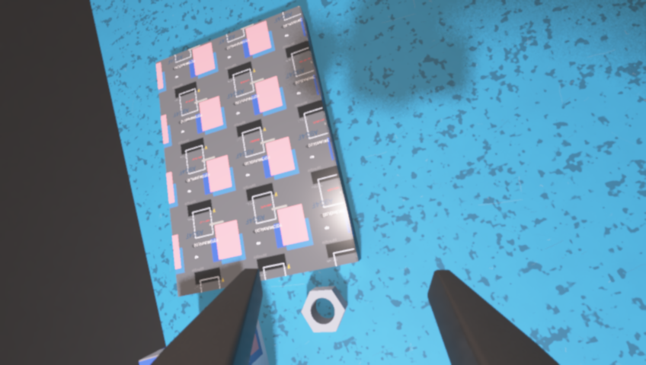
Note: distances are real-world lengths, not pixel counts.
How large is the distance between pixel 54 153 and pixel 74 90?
34.0 cm

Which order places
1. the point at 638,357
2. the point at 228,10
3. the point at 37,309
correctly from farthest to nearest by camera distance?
the point at 37,309, the point at 228,10, the point at 638,357

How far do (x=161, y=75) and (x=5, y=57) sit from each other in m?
2.21

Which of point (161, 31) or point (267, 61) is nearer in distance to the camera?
point (267, 61)

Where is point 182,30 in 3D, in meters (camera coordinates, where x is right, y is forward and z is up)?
(-0.168, 0.341, 0.183)

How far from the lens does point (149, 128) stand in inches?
12.96

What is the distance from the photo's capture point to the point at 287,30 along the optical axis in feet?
0.91

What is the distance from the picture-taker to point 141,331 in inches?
45.12

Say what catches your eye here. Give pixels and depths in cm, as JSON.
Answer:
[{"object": "nut", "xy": [316, 317], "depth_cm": 24.1}, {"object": "book", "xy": [251, 158], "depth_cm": 26.4}]

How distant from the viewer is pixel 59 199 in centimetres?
136.5

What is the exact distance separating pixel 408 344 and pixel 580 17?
30.5 cm

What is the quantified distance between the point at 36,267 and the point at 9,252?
202 mm

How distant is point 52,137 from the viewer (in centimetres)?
144.5

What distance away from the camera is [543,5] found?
0.806ft

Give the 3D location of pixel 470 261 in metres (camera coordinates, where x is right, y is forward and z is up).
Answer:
(0.118, 0.228, -0.063)

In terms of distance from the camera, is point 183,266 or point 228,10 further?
point 228,10

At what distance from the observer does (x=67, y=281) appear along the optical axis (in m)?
1.28

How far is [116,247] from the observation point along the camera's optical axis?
1.24 m
